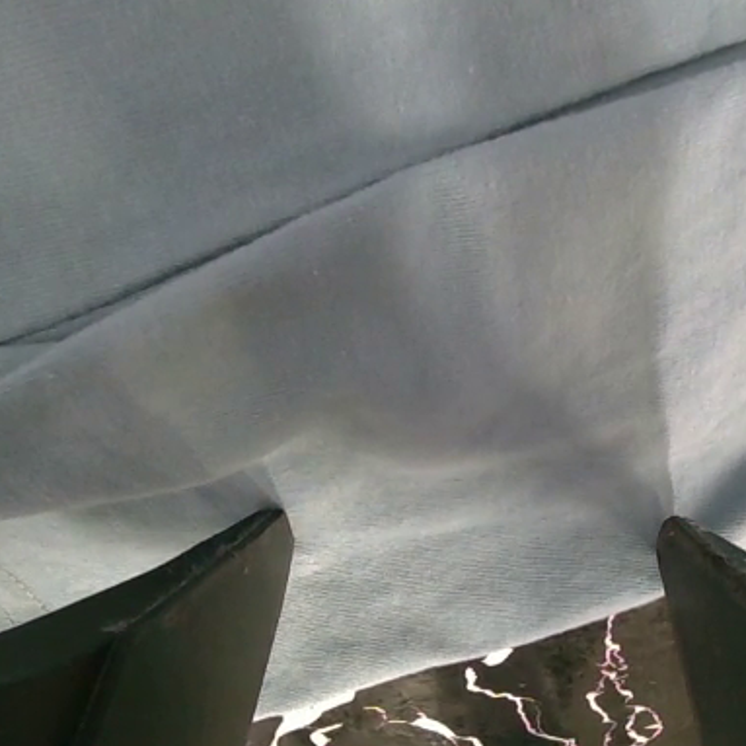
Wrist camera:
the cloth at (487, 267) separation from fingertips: 5.6cm
